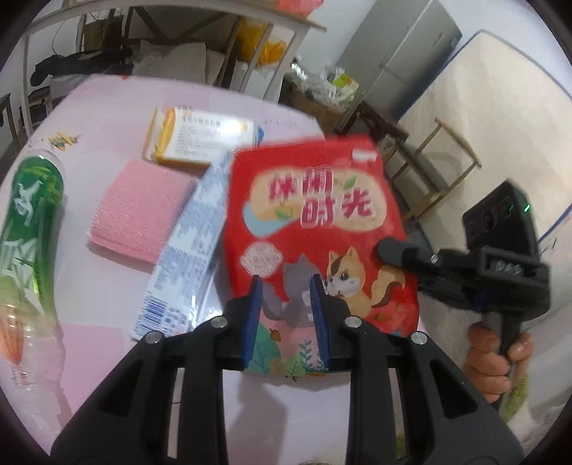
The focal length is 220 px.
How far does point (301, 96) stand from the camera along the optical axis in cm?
130.7

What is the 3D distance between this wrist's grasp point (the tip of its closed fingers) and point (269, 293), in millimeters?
20

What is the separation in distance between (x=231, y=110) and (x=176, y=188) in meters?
0.267

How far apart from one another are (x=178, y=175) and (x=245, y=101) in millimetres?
320

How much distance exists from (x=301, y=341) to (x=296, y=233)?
0.244ft

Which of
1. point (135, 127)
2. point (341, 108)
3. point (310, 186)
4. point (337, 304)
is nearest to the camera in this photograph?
point (337, 304)

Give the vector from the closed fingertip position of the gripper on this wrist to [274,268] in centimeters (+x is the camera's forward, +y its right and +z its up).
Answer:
(1.9, -0.9, 0.7)

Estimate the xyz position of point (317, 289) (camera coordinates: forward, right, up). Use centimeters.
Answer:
(10.4, 1.5, -3.0)

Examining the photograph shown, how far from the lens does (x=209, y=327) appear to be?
7.2 cm

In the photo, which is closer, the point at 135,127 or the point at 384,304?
the point at 384,304

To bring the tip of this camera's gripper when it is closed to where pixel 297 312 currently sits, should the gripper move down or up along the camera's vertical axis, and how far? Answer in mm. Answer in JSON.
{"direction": "down", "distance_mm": 20}

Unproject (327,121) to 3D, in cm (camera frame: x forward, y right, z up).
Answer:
(138.6, 27.7, 73.8)

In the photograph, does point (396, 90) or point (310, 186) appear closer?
point (310, 186)

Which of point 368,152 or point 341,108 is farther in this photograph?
point 341,108

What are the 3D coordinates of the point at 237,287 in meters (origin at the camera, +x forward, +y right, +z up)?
(0.152, -0.036, -0.043)

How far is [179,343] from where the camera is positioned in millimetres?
66

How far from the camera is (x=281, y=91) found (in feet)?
4.817

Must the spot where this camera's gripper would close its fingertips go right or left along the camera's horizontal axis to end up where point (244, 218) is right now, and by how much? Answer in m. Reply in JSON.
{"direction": "left", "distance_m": 0.033}

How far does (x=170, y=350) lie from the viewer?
0.061 m

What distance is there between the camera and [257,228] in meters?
0.163

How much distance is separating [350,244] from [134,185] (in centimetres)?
19.2

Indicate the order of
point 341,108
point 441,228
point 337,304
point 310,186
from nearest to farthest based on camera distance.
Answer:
point 337,304 → point 310,186 → point 441,228 → point 341,108

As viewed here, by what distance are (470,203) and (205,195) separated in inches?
62.84

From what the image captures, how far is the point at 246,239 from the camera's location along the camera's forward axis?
0.530 ft

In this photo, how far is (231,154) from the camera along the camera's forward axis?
21.9 centimetres

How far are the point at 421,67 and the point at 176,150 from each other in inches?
80.14

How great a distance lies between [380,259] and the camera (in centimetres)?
13.7
